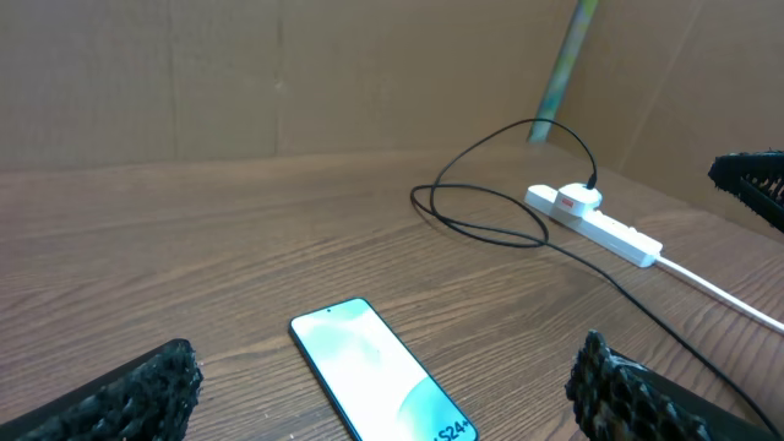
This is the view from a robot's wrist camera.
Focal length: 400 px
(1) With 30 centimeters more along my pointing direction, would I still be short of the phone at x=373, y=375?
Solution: No
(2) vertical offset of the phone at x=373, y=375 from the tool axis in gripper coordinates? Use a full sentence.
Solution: The TCP, moving up or down in the gripper frame to center on the phone at x=373, y=375, needs to go 16.2 centimeters down.
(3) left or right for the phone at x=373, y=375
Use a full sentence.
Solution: Relative to my fingers, the phone at x=373, y=375 is on my left.
